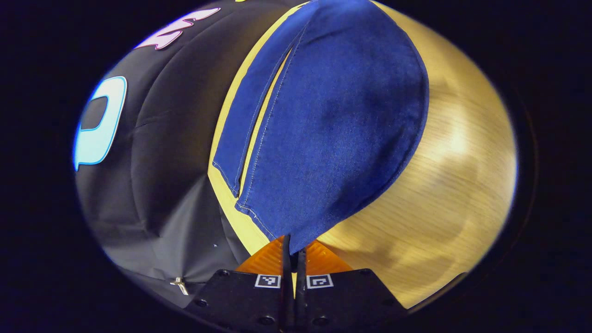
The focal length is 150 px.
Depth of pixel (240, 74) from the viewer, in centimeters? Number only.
37.2
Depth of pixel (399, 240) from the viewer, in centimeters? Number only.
7.5
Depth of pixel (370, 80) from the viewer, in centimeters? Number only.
8.7
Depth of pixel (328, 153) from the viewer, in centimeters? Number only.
12.0
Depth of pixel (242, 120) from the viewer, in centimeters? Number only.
26.5
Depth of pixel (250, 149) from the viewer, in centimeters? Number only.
23.7
